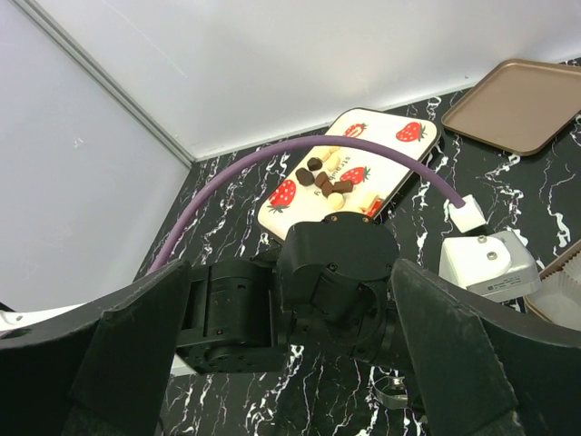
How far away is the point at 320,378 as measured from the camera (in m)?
0.506

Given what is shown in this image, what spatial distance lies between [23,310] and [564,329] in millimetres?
961

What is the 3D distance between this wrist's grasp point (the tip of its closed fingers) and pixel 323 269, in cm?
6.3

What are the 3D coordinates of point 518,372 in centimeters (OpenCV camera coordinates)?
(4.2, 2.9, 6.6)

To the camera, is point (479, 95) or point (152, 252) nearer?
point (479, 95)

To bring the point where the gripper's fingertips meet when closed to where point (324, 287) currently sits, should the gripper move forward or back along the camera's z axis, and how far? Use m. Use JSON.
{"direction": "forward", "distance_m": 0.069}

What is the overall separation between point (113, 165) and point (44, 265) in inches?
11.99

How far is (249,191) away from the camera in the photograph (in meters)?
0.870

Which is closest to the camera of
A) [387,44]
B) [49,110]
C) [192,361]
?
[192,361]

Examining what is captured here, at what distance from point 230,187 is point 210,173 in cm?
13.9

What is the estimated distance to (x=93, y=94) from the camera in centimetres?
92.4

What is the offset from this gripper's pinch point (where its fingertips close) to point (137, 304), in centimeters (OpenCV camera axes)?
(-4.2, 0.4, -5.0)

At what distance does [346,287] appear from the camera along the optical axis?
0.690 ft

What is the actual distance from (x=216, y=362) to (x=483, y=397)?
205 millimetres

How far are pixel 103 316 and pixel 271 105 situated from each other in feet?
2.836

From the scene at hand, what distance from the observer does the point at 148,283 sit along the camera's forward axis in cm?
11.2

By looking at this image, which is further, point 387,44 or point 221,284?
point 387,44

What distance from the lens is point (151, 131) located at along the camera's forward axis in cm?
105.0

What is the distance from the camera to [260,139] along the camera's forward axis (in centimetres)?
98.8

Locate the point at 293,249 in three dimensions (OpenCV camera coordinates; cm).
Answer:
(0.0, 1.7, 21.8)

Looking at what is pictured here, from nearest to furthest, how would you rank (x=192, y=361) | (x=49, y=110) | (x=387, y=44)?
(x=192, y=361) < (x=387, y=44) < (x=49, y=110)

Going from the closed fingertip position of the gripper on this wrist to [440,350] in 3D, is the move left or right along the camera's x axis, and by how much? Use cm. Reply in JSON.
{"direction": "right", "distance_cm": 4.4}

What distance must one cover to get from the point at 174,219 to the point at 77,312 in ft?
3.053

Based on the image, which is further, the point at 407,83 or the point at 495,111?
the point at 407,83

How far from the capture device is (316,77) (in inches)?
31.19

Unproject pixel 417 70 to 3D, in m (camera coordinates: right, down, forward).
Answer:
(0.251, -0.309, 0.721)

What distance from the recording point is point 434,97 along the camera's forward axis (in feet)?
2.377
